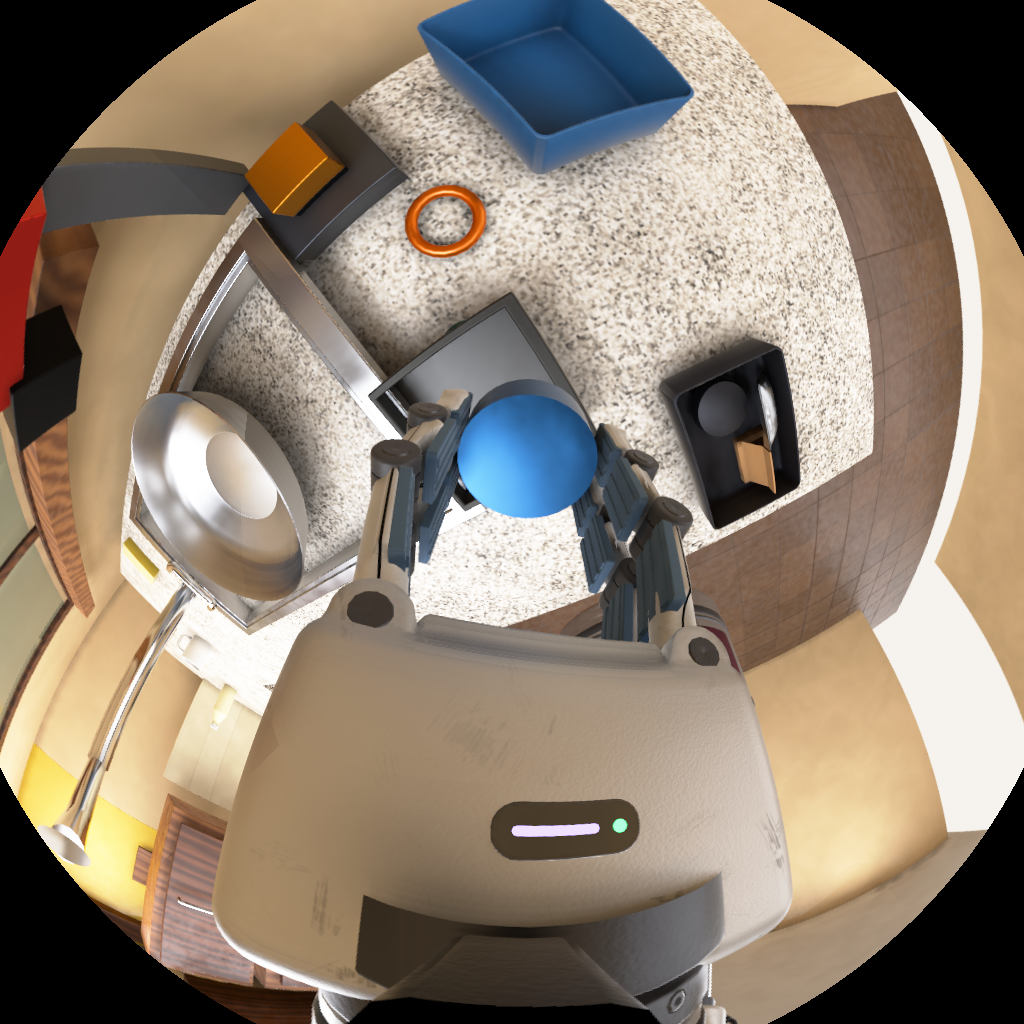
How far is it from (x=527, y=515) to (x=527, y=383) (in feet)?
0.199

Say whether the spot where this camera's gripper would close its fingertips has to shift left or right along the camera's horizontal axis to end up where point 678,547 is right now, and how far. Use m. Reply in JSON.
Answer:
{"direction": "right", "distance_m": 0.039}

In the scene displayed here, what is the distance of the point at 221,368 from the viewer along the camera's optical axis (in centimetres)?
28.8

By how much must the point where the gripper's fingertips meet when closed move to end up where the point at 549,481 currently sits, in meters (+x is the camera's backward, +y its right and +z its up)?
(-0.003, 0.011, -0.004)

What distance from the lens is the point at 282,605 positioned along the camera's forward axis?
484mm

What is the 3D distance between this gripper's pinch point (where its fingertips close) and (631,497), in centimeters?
5.4

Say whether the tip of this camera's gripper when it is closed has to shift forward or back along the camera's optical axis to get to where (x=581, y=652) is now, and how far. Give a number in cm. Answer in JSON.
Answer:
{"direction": "back", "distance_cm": 9.2}

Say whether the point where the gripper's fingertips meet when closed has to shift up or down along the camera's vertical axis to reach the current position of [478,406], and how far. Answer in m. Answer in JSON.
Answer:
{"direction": "up", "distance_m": 0.028}

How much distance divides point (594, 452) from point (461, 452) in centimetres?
5.6

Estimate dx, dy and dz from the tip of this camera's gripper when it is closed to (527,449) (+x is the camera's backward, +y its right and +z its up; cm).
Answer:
(0.6, 0.1, 0.8)

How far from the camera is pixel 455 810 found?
0.029 metres

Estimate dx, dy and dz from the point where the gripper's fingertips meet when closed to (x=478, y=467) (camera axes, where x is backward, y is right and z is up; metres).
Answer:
(0.000, -0.020, 0.002)

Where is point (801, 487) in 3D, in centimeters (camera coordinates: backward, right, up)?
(-35.8, 40.0, 3.4)

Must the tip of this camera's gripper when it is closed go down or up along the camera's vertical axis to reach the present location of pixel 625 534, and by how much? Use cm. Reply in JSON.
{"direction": "down", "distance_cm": 2.5}

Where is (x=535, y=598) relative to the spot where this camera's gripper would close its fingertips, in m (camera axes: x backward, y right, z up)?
(-0.345, 0.028, -0.144)

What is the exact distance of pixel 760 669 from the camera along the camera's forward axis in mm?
2462

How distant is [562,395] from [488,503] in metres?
0.059

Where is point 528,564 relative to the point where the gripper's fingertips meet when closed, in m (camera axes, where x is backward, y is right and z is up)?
(-0.303, 0.016, -0.087)

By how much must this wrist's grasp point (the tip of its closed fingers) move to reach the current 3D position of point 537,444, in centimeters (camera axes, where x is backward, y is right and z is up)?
(0.7, 0.5, 1.0)

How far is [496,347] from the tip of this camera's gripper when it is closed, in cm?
17.3
